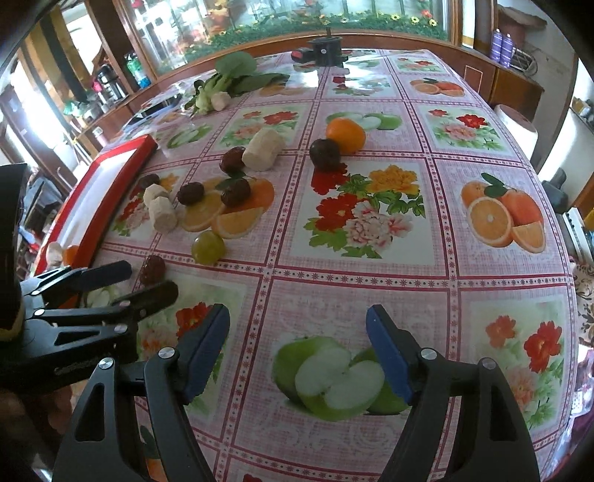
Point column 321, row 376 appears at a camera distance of 11.1 centimetres.
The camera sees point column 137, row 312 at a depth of 10.7 centimetres.
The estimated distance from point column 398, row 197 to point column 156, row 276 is 19.6 centimetres.
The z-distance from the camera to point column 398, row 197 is 15.8 centimetres.
